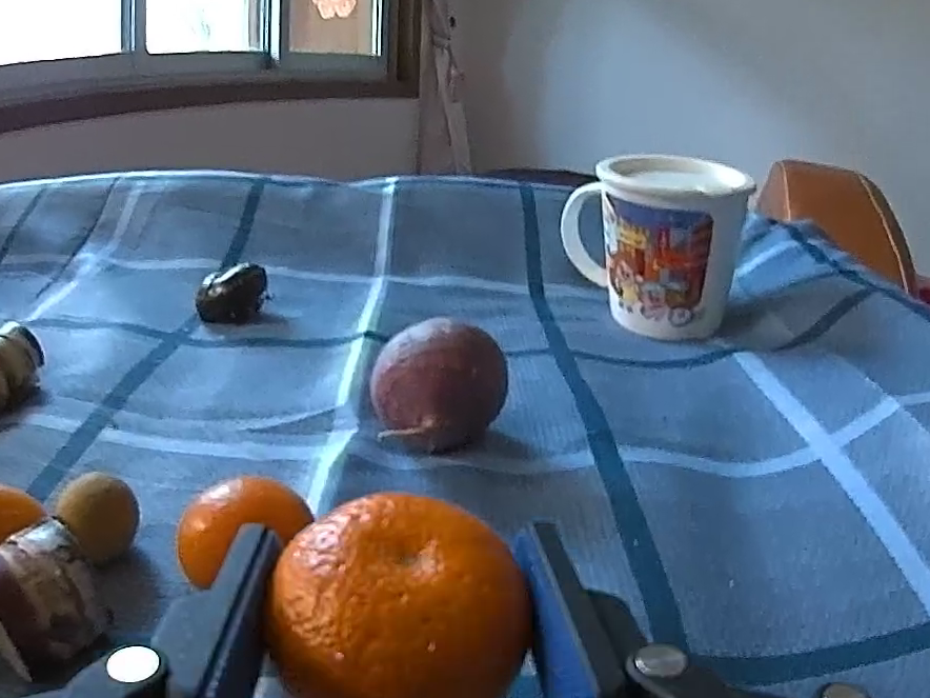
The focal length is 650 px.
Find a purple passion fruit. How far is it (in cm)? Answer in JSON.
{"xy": [437, 382], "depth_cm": 22.3}
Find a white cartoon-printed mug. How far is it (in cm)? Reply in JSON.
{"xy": [664, 243], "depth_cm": 32.9}
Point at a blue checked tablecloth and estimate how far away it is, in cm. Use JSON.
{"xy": [779, 497], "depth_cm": 21.0}
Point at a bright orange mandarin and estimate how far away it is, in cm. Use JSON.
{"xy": [400, 619], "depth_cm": 8.7}
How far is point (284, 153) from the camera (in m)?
1.906
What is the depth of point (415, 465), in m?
0.232
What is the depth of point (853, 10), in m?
1.560
